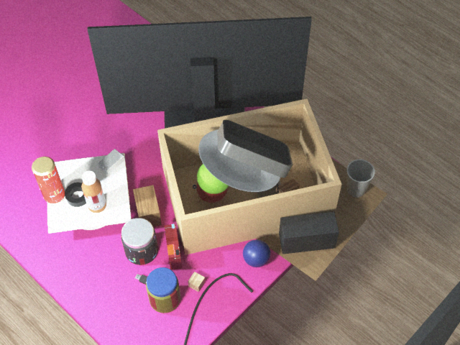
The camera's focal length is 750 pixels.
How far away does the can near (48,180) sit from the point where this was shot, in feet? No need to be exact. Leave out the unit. 6
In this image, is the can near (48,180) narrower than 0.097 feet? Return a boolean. false
